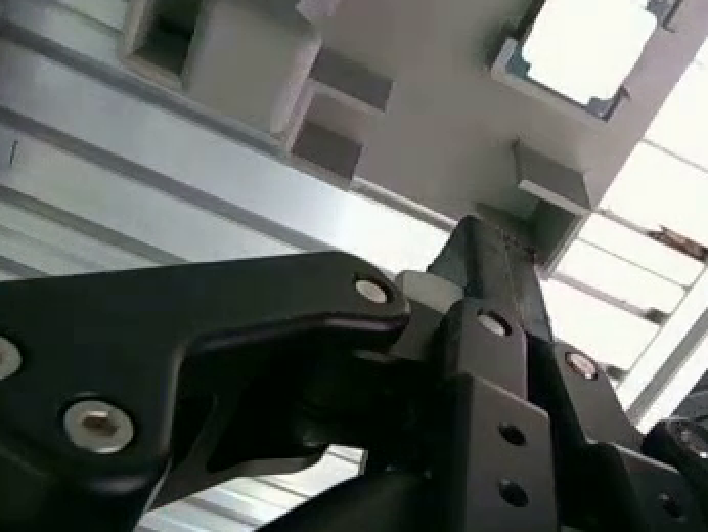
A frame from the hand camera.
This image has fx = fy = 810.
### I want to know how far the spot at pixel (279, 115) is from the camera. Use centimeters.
21.8 cm

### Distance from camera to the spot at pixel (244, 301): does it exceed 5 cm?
yes

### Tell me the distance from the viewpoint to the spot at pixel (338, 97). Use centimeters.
31.5 cm

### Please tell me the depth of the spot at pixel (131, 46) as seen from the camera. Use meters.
0.317 m

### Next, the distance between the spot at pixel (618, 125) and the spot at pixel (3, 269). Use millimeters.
310 mm

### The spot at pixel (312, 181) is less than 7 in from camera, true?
no

